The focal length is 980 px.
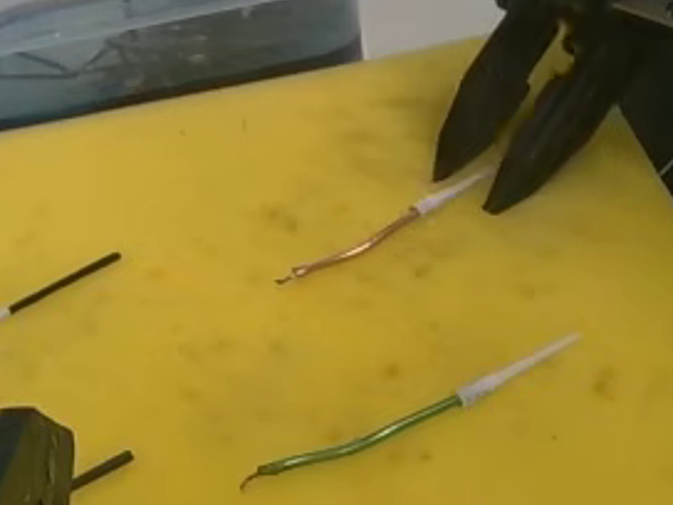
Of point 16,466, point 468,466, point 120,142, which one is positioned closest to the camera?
point 16,466

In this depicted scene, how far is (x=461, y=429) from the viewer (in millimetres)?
274

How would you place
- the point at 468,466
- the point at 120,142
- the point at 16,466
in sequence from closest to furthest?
the point at 16,466
the point at 468,466
the point at 120,142

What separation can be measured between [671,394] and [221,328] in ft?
0.462

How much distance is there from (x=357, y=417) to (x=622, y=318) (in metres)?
0.087

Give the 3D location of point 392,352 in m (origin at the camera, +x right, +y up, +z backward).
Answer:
(0.017, -0.031, -0.301)

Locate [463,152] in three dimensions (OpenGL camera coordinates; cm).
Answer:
(4.7, 3.6, -36.9)

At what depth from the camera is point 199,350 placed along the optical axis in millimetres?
313

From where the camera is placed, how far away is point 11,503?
75mm

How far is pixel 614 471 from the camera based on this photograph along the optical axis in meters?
0.257

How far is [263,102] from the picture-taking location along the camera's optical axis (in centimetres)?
43.0

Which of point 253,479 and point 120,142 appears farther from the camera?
point 120,142

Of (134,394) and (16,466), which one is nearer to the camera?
(16,466)

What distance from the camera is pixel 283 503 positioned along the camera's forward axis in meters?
0.261

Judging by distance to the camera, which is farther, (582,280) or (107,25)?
(107,25)

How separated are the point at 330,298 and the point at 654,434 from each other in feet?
0.368

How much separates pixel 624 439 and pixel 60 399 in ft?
0.563

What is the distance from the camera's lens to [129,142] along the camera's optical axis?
42.3 cm

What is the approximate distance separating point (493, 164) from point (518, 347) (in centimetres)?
9.5

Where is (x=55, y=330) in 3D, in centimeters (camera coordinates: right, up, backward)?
(-9.7, -2.7, -33.1)

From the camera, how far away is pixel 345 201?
1.197ft

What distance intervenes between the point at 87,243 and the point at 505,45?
0.568 ft

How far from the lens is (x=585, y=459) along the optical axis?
26.1 centimetres
